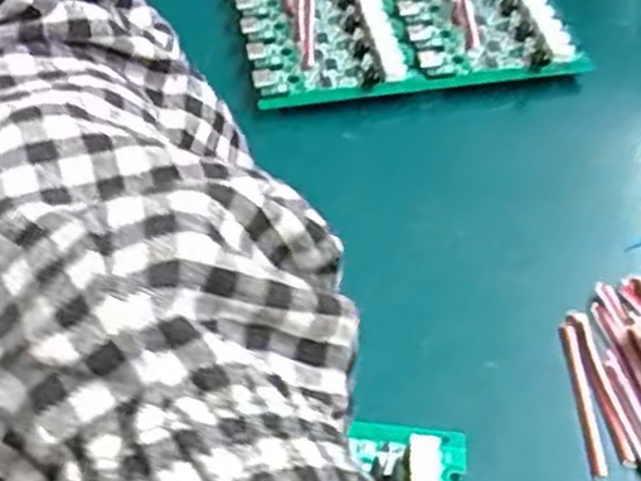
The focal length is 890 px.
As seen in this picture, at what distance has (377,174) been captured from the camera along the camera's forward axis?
0.315m

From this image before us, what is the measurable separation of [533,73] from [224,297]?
0.693 ft

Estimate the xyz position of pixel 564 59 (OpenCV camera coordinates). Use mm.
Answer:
(88, -66, 338)

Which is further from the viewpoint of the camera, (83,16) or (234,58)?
(234,58)

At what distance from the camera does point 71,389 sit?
154 millimetres

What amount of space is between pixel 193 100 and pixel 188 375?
118 millimetres

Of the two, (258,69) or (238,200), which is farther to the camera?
(258,69)

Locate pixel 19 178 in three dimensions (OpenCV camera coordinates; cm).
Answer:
(-6.6, -1.4, 18.8)

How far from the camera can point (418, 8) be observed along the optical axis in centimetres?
36.0

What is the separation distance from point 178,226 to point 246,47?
0.631 feet

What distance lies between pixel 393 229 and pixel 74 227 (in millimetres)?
149

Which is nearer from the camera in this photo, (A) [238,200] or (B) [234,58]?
(A) [238,200]

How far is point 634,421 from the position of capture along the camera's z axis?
259mm

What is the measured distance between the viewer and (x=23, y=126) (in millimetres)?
193

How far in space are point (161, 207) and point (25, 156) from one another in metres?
0.043

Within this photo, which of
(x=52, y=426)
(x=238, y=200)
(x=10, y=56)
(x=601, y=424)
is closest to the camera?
(x=52, y=426)

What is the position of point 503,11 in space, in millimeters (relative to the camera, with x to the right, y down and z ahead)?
(70, -89, 355)

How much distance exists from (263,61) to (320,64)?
0.022 m

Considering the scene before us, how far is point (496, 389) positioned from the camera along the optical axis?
265mm

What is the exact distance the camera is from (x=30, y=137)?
192 mm

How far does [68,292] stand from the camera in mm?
158

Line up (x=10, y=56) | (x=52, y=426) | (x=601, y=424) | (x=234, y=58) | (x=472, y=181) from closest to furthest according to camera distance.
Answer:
1. (x=52, y=426)
2. (x=10, y=56)
3. (x=601, y=424)
4. (x=472, y=181)
5. (x=234, y=58)

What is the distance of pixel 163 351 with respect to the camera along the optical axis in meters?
0.156
